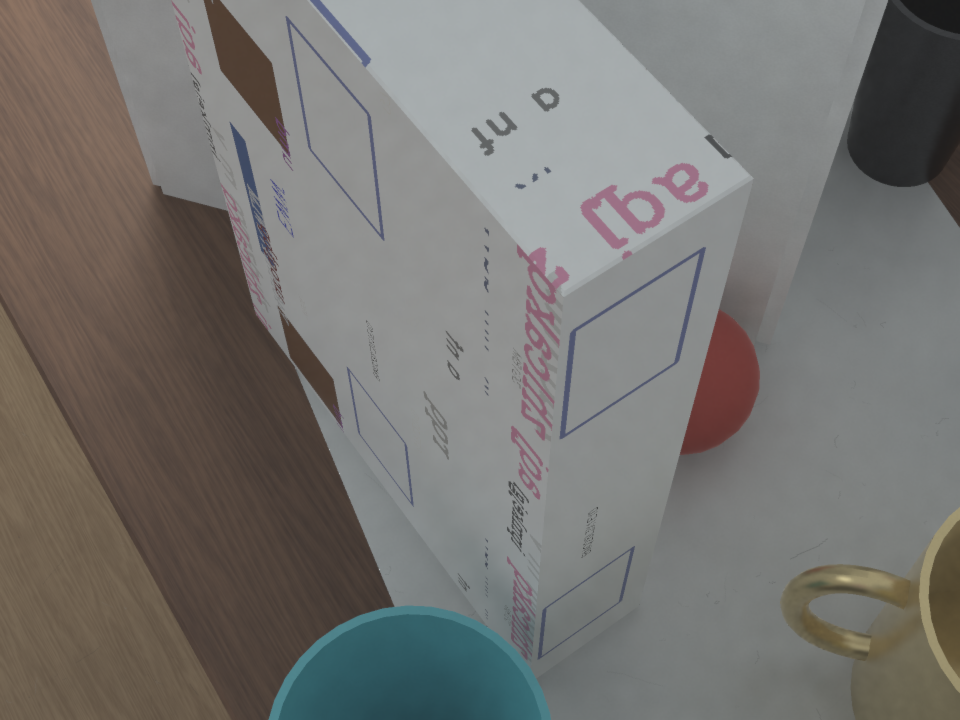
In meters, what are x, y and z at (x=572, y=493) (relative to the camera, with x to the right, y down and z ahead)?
(0.026, 0.038, 0.419)

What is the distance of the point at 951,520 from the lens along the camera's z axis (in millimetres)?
486

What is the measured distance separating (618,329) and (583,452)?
61 millimetres

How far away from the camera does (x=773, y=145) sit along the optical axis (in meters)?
0.516

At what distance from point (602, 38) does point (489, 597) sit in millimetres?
255

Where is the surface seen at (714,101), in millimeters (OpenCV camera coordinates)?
(80, -88, 505)

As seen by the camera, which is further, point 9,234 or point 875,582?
point 9,234

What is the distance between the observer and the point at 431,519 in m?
0.556

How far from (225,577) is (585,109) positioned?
1.024 feet

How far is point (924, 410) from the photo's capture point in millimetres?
619

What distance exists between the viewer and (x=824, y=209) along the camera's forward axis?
0.667 metres

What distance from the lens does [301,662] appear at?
48.1 centimetres

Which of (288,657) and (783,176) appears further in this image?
(288,657)

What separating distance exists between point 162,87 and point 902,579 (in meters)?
0.342

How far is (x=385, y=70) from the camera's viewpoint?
34.3cm

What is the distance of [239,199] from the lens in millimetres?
543

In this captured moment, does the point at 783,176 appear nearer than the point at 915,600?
No
